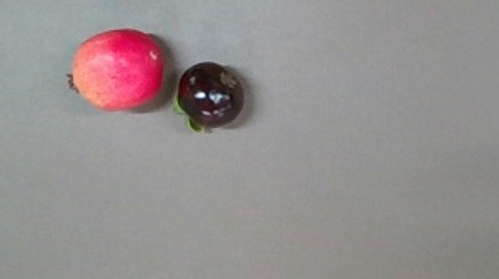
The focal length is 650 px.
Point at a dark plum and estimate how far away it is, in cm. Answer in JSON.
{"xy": [208, 90], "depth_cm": 57.7}
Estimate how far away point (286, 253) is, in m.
0.639
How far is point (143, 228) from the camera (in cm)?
64.2
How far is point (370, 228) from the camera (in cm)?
63.4
